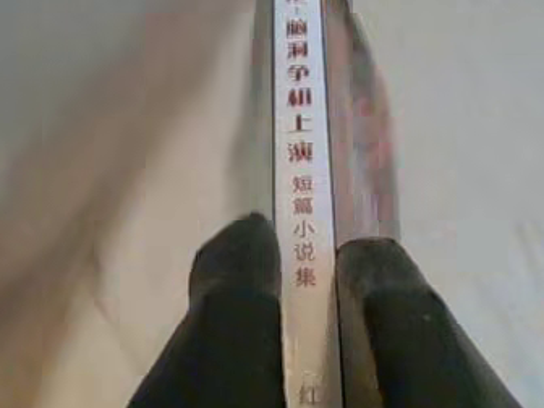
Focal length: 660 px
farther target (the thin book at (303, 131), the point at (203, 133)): The point at (203, 133)
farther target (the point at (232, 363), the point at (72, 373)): The point at (72, 373)
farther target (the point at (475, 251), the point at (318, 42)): The point at (475, 251)
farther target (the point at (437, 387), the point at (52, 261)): The point at (52, 261)
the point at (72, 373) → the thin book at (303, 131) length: 25 cm
